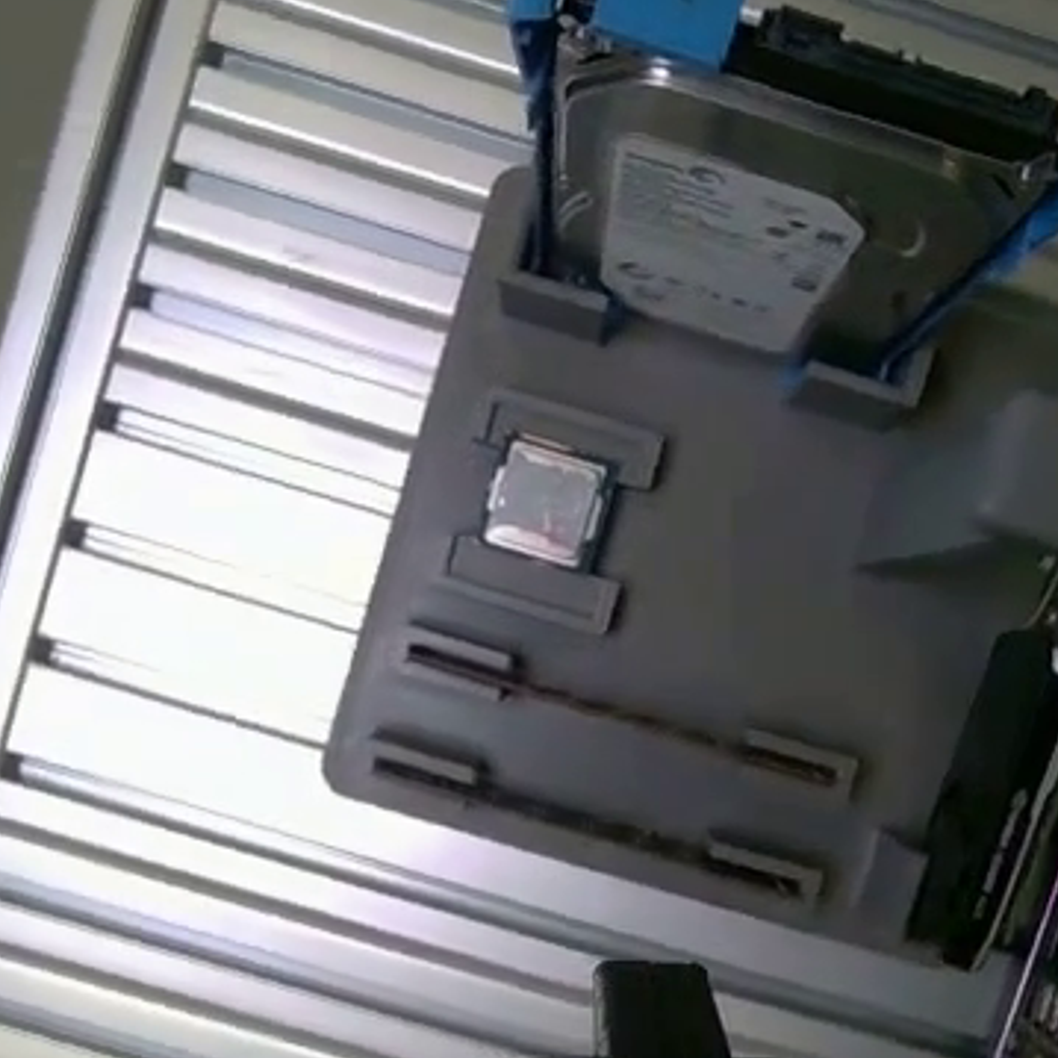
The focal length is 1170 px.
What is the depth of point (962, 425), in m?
0.365
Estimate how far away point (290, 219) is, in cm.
36.8
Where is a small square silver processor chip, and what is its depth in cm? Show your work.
Position in the image: (549, 493)
Endpoints: (493, 486), (601, 518)
Span in pixels = √((601 - 493)² + (518 - 486)²) = 113 px
Real span ≈ 3.4 cm
Depth = focal length × real span / span in pixels = 1170 × 3.4 / 113 = 35.2 cm
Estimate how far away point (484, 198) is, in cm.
36.7
